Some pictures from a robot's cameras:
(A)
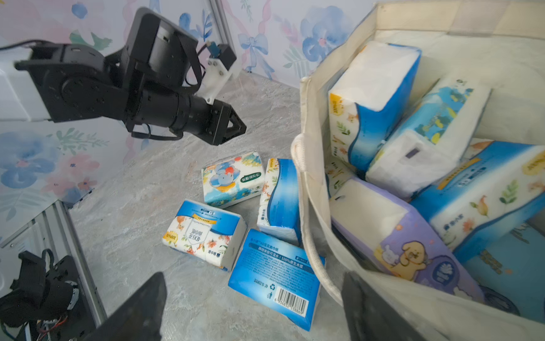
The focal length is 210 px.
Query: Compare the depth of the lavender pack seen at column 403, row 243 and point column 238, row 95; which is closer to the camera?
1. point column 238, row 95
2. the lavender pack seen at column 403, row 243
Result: 2
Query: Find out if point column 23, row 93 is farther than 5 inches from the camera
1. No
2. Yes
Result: 2
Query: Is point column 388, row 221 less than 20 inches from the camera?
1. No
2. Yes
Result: 2
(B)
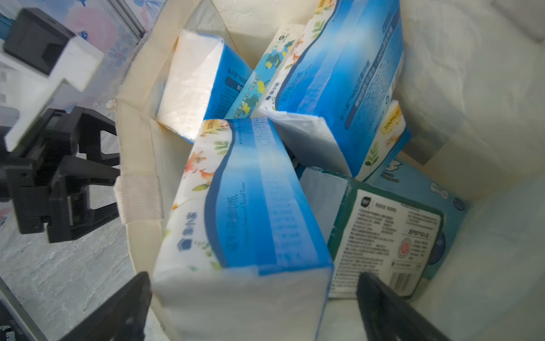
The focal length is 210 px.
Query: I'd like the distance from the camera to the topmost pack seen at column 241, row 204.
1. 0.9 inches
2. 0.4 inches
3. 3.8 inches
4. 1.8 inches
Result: 3
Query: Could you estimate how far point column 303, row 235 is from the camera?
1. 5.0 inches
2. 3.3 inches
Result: 2
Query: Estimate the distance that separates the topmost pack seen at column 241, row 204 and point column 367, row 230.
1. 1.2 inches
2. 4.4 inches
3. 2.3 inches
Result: 2
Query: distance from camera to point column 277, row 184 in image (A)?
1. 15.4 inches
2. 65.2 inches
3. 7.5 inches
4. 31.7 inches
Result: 1
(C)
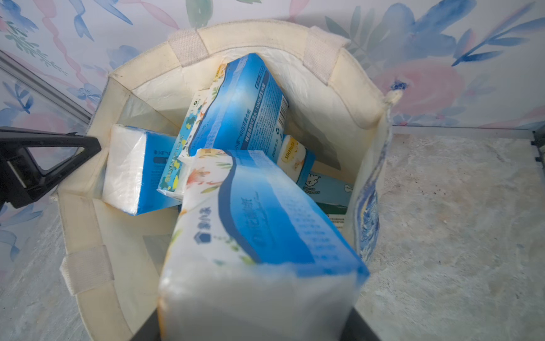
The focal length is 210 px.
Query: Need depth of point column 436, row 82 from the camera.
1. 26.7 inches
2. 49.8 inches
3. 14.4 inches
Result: 3
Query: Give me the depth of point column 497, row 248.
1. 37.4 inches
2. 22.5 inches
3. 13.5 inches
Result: 3
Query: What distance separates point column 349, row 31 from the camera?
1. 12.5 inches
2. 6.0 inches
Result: 1
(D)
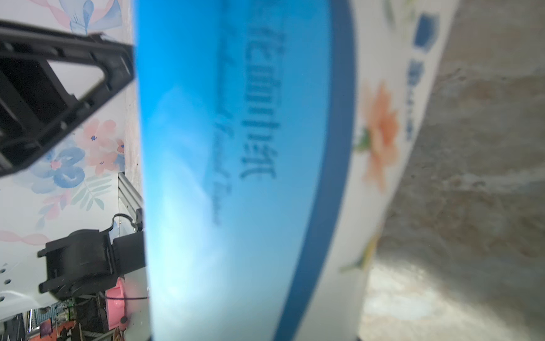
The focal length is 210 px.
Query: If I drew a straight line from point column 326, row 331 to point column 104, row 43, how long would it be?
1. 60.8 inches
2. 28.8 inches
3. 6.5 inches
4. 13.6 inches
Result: 3
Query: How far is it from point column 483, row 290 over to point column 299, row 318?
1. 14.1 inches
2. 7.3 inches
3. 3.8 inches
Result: 3
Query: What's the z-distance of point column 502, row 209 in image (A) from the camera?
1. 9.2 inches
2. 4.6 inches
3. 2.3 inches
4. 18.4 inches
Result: 1
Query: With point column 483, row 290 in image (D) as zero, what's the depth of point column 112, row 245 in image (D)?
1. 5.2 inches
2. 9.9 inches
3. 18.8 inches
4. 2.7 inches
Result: 2
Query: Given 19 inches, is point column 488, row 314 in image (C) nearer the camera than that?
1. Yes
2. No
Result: 1
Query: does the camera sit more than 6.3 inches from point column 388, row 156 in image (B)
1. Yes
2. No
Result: 1
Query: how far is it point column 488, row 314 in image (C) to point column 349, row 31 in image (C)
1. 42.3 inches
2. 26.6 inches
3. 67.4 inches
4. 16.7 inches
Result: 4
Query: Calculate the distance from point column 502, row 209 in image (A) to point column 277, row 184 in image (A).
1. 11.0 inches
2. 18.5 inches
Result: 1
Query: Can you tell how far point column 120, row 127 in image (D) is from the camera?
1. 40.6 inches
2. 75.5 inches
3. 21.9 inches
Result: 3
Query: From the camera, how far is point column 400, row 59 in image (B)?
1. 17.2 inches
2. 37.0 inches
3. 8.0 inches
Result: 3
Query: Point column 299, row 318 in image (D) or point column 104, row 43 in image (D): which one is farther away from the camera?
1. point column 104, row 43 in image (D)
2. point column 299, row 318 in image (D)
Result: 1
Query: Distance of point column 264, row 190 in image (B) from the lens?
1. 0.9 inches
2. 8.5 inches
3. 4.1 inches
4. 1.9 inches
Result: 3
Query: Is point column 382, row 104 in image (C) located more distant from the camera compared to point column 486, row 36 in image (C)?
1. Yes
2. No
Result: 2
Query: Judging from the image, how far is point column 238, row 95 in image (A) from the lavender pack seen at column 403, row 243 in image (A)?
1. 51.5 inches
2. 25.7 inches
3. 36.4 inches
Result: 2
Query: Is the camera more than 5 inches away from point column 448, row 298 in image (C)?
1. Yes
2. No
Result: 1
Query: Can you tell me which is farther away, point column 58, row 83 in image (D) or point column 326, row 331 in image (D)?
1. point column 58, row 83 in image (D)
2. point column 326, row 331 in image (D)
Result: 1
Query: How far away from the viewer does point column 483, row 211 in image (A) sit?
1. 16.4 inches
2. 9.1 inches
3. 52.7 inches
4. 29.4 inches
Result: 2
